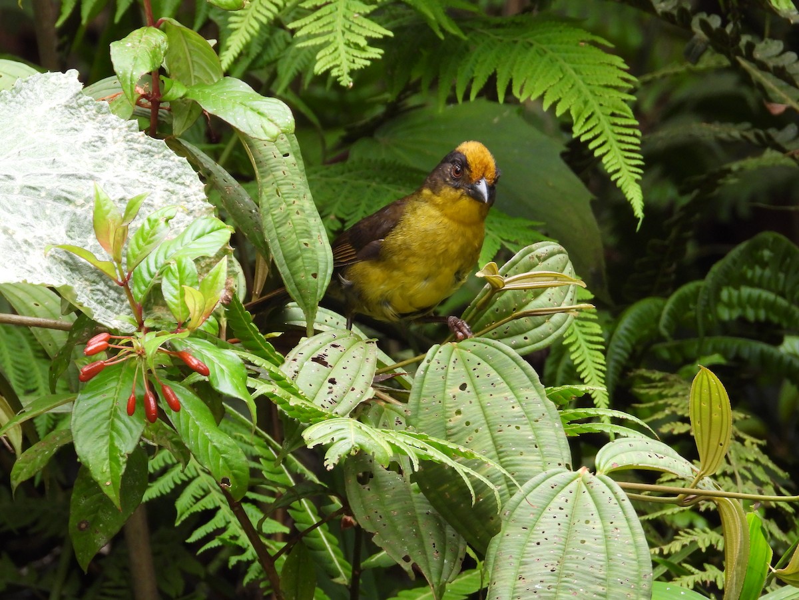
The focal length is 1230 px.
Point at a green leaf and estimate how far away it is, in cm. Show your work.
Position in the image: (515, 161)
Endpoints: (403, 115), (599, 233)
Span in pixels = √((599 − 403)² + (233 − 115)²) = 229 px
Actual span ≈ 18.4 cm
Distance = focal length × actual span ÷ span in pixels = 1230 × 18.4 ÷ 229 = 98.8 cm
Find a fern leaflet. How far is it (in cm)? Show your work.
Position in the image: (588, 351)
Endpoints: (578, 291), (598, 407)
Span in pixels = √((598 − 578)² + (407 − 291)²) = 118 px
Actual span ≈ 7.9 cm
Distance = focal length × actual span ÷ span in pixels = 1230 × 7.9 ÷ 118 = 82.3 cm
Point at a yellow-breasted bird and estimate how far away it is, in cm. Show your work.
Position in the image: (416, 243)
Endpoints: (347, 315), (495, 165)
Span in pixels = √((495 − 347)² + (315 − 165)²) = 211 px
Actual span ≈ 15.6 cm
Distance = focal length × actual span ÷ span in pixels = 1230 × 15.6 ÷ 211 = 90.9 cm
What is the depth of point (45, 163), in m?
0.62
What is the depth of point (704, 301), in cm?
96.5
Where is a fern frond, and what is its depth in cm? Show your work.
Position in the image: (550, 80)
Endpoints: (453, 37), (640, 136)
Span in pixels = √((640 − 453)² + (136 − 37)²) = 212 px
Actual span ≈ 15.3 cm
Distance = focal length × actual span ÷ span in pixels = 1230 × 15.3 ÷ 212 = 88.8 cm
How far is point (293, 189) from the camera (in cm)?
66.2
